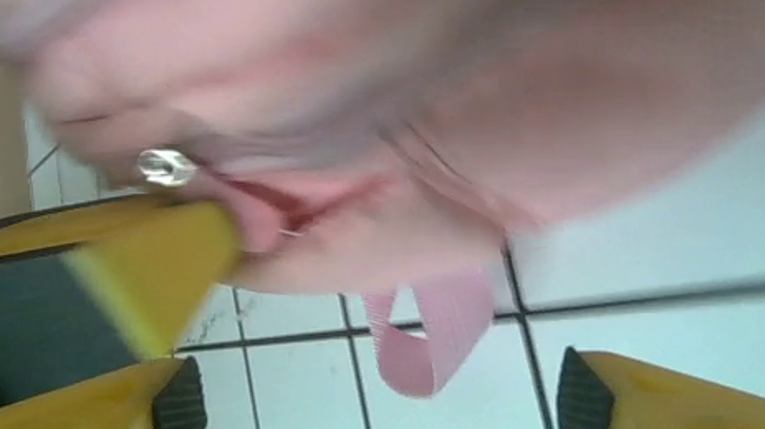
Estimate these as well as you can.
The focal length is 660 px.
[request] Move the end effector until it points at the bag seen at (434,67) — how far in each direction, sideways and vertical, in m? A rough figure will do. Digits only. Count right and down as positive.
[reply] 0.01, -0.02
[request] How far in front of the end effector tip, along its axis, is the pink strap, in m? A rough figure will do. Digits only.
[reply] 0.12
[request] What side-to-side motion aligns the claw with the pink strap, in m? A rough figure will do. Digits only. Use signs: + is right.
[reply] 0.03
[request] Along the tool's pointing axis, how far past the tip is the bag seen at (434,67), in m? A rough figure will do. Digits only.
[reply] 0.07
